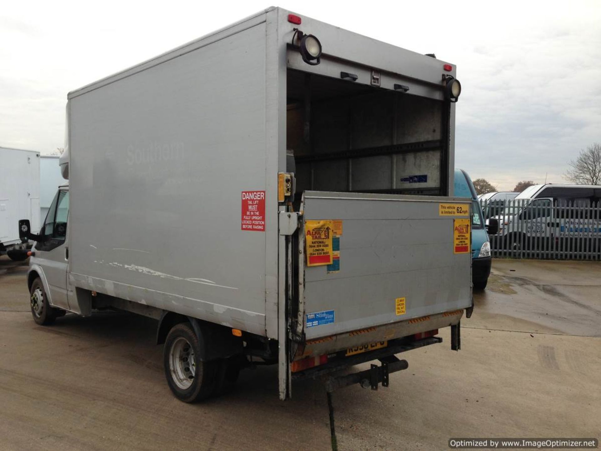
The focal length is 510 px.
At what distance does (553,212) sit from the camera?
53.3ft

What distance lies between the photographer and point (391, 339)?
4.46 m

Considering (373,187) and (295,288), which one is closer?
(295,288)

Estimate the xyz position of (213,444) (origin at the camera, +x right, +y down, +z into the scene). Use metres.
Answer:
(-0.67, 1.68, 3.93)

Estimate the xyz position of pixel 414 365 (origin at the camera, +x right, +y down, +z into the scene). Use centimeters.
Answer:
(131, 161, 590)

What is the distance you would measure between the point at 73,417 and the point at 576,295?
982cm

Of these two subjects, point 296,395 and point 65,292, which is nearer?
point 296,395

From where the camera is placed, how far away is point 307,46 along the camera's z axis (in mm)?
3682

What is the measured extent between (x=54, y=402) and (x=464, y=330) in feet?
17.9

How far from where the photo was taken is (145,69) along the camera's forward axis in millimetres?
4953

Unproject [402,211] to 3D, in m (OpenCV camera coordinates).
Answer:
(0.85, -0.11, 4.29)

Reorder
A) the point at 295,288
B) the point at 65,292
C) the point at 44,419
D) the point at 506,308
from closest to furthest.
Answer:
the point at 295,288 → the point at 44,419 → the point at 65,292 → the point at 506,308

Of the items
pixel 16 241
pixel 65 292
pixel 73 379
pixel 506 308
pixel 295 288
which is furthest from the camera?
pixel 16 241

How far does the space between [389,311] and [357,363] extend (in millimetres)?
497

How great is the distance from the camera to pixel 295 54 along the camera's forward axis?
379 cm

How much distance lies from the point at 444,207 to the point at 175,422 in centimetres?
301

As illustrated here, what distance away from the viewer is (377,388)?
14.3 feet

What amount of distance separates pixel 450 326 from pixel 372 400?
103 cm

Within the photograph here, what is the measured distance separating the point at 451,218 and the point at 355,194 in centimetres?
130

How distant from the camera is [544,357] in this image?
6.40 m

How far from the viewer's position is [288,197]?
3.66 m

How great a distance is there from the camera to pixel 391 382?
537 cm

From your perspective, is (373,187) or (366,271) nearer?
(366,271)
